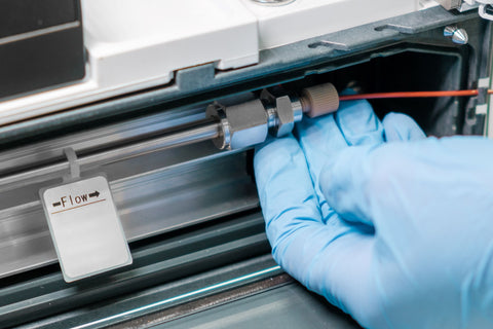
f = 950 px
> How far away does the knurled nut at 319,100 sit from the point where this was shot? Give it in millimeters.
333 mm.
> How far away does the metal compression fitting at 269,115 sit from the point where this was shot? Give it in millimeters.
328 mm.
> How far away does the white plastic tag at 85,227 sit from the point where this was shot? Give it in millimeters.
325 mm.
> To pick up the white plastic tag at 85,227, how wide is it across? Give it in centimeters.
2.4 cm.
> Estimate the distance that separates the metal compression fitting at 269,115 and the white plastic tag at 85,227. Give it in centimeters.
7.4 cm.
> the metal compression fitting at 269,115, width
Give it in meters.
0.016 m.
